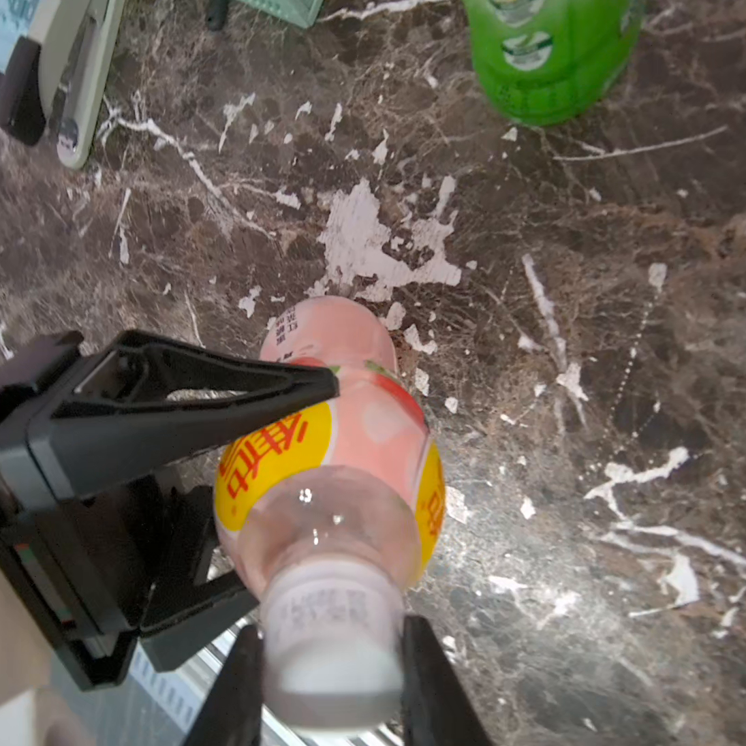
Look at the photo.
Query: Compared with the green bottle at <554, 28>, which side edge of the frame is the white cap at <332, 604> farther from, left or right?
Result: right
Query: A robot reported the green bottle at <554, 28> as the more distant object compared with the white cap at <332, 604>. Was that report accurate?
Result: yes
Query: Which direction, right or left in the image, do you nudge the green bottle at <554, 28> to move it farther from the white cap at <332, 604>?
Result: right
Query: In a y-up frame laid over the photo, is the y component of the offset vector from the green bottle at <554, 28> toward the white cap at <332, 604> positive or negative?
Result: negative
